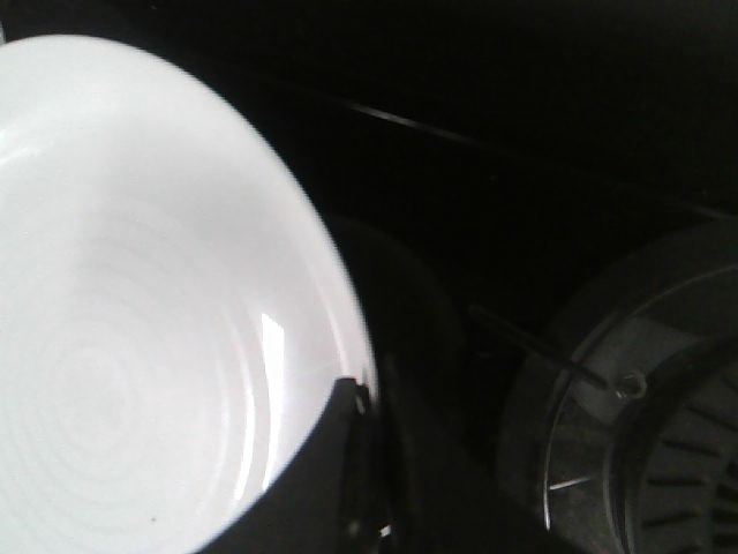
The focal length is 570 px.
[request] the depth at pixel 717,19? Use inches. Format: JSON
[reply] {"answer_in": 7.8}
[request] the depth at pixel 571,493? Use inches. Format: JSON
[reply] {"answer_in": 7.1}
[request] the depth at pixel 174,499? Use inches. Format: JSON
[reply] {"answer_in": 5.4}
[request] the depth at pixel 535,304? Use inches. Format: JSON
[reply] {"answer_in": 7.9}
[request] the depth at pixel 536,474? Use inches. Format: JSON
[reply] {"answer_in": 7.2}
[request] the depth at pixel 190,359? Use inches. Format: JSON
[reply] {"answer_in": 5.4}
